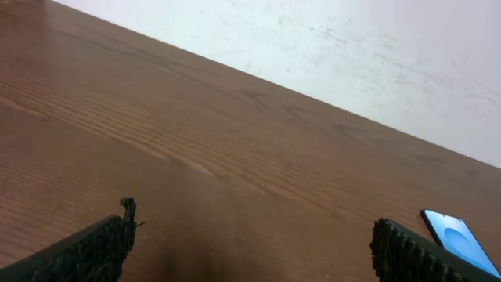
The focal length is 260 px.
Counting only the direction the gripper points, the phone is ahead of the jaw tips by 19.7 cm.
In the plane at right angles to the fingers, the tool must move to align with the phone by 28.7 cm to the right and 20.7 cm down.
